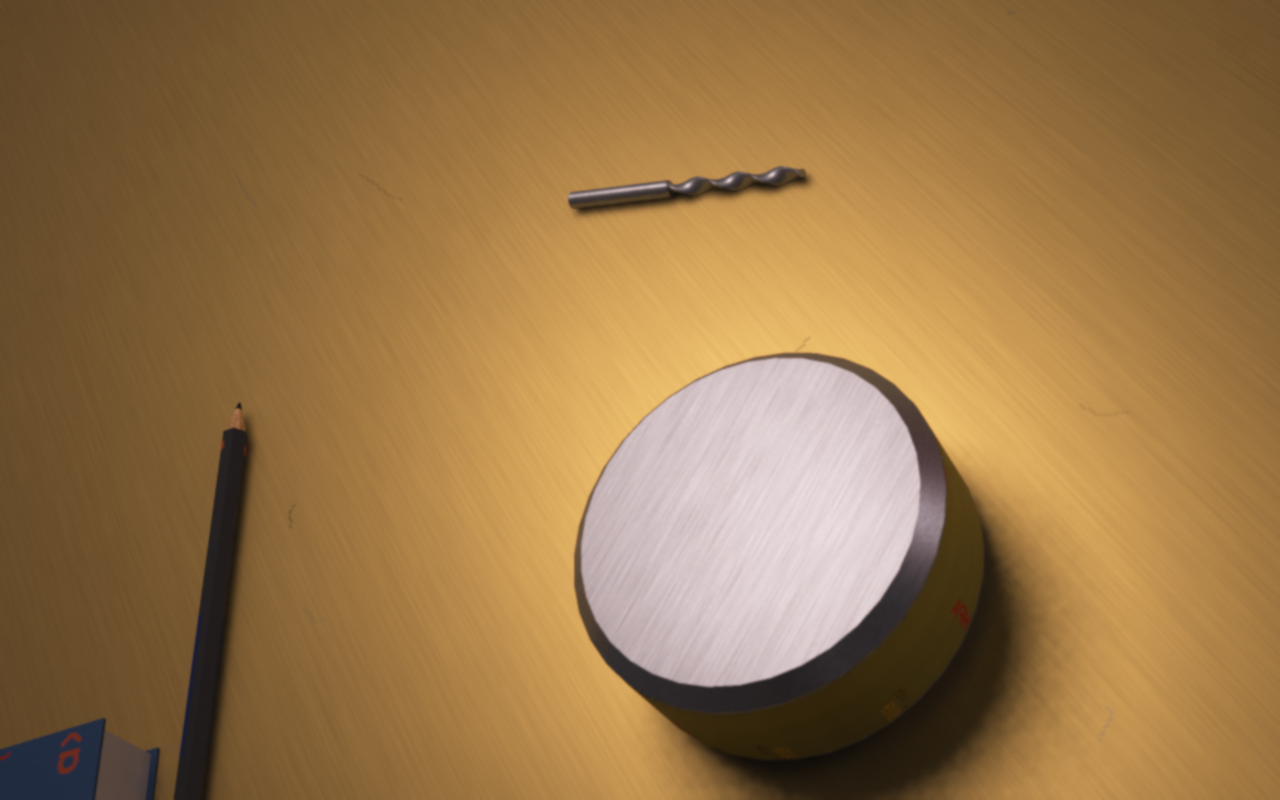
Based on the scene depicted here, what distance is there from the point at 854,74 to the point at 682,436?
0.449ft

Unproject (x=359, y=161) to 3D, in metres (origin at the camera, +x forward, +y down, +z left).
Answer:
(0.535, -0.076, 0.089)

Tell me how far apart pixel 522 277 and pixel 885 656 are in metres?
0.184

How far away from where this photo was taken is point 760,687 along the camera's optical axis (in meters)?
0.331

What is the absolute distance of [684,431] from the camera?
0.372 m

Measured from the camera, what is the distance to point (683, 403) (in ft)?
1.235

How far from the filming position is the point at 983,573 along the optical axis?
0.356 m

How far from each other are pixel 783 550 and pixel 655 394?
9.4cm

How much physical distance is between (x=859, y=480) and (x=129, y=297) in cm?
30.1

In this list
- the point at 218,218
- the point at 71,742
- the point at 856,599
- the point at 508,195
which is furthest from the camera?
the point at 218,218

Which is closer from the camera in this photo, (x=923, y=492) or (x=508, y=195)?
(x=923, y=492)

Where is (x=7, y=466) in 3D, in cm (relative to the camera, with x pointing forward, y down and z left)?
(53.5, 2.1, 20.1)

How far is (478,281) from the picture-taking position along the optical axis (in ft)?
1.577

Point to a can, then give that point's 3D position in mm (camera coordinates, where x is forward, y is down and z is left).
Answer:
(780,557), at (344, 32, -29)

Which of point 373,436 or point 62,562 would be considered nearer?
point 373,436

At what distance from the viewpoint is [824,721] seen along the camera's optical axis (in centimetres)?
33.9

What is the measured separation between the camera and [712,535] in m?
0.354

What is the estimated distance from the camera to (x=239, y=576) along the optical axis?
462mm
